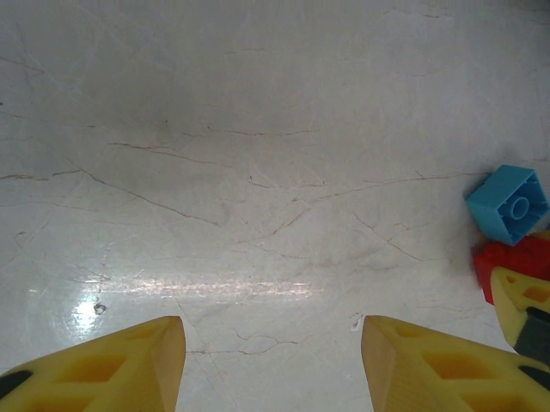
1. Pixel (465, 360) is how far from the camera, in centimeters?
6.9 cm
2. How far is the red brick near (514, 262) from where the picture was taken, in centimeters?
19.3 cm
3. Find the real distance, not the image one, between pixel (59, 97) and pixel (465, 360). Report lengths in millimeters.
147 mm
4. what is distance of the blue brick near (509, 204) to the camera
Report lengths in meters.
0.184 m
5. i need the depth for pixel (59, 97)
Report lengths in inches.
4.8 in
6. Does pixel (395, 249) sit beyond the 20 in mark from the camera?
Nope
